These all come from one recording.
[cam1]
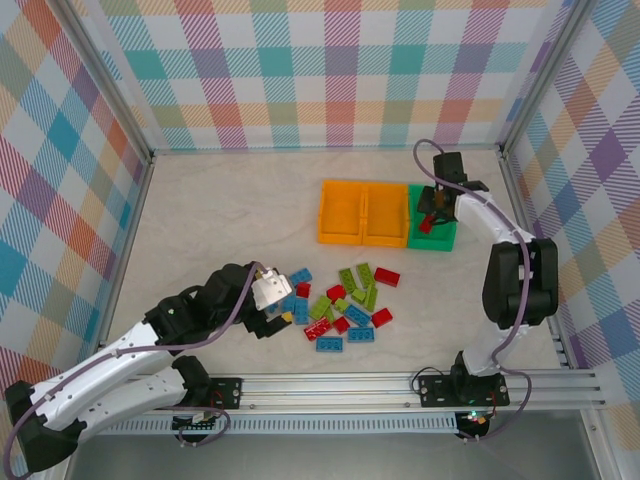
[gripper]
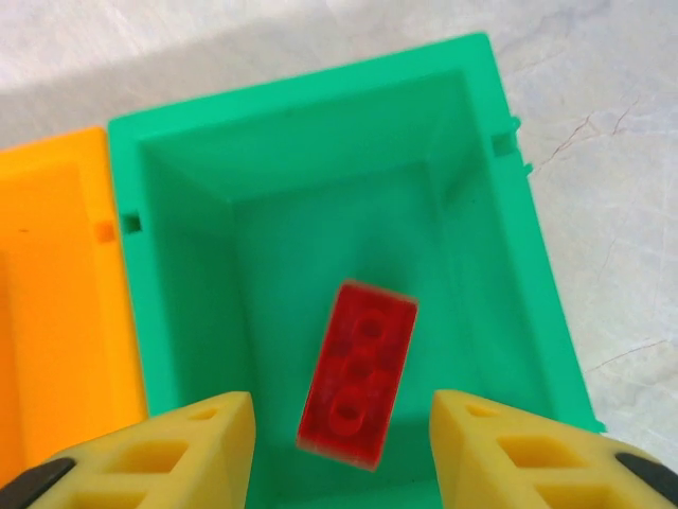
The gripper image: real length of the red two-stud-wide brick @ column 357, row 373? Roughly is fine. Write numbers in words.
Six centimetres
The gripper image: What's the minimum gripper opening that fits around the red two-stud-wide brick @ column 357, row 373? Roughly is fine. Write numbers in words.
Three centimetres
